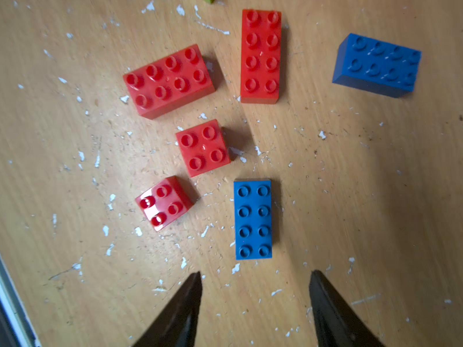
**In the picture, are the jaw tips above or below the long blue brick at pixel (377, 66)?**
In the picture, the jaw tips are below the long blue brick at pixel (377, 66).

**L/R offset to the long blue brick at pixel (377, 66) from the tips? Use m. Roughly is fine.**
Approximately 0.10 metres right.

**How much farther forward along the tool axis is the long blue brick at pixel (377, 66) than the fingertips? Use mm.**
112 millimetres along the approach axis.

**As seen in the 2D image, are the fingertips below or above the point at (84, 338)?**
The fingertips appear above the point at (84, 338) in the 2D image.

